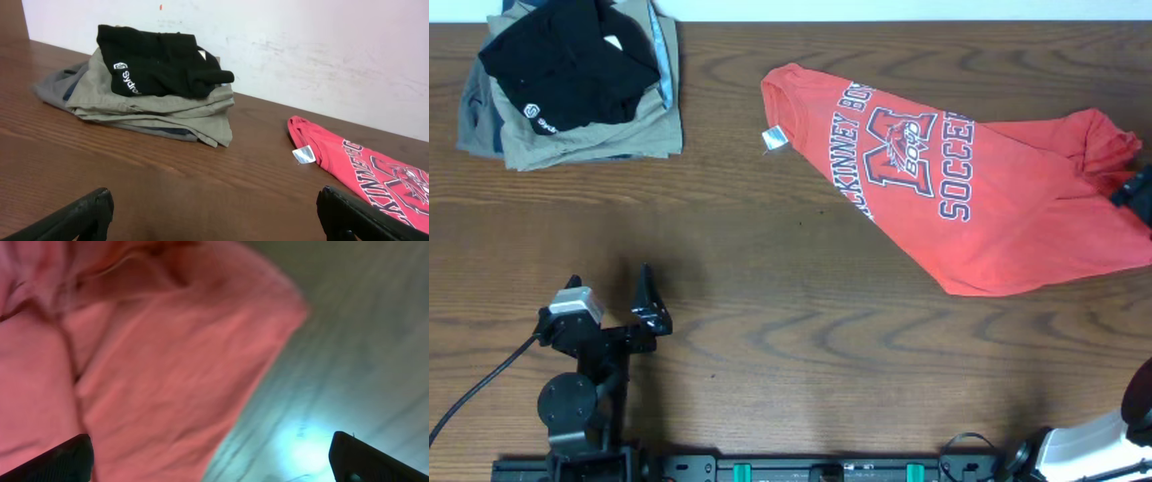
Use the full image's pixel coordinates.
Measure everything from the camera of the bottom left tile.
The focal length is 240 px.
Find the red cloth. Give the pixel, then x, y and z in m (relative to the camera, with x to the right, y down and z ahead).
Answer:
[122,359], at (-0.077, -0.002, 0.200)

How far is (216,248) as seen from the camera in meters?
0.182

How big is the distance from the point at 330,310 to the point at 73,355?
213 mm

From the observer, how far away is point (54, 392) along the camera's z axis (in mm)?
207

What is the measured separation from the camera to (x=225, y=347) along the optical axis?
0.195 m

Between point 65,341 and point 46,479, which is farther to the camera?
point 65,341

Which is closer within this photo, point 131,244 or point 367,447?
point 367,447

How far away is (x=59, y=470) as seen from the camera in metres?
0.074

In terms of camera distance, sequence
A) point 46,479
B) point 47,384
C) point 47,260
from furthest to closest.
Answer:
point 47,384 > point 47,260 > point 46,479

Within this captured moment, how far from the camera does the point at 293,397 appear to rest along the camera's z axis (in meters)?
0.200

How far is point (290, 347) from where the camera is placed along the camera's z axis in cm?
19.3

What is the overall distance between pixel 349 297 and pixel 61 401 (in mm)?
253

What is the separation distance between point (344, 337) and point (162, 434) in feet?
0.560

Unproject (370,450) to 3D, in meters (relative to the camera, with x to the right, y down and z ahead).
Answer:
(0.049, 0.028, 0.076)

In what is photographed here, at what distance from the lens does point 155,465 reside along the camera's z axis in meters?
0.216

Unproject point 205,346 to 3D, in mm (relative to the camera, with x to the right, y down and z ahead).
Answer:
(-8, -12, 195)

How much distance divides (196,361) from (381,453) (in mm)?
143

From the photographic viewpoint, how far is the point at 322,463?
0.210 meters
